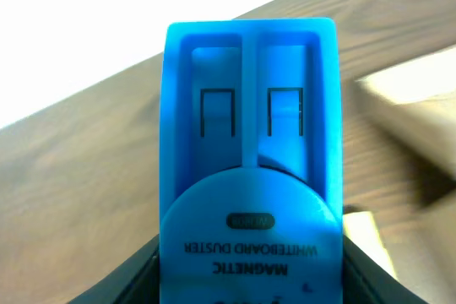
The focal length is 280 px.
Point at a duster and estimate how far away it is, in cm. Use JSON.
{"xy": [252, 169], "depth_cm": 7.2}
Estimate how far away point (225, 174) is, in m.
0.072
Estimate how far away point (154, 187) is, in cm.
31.3
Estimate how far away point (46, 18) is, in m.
0.327
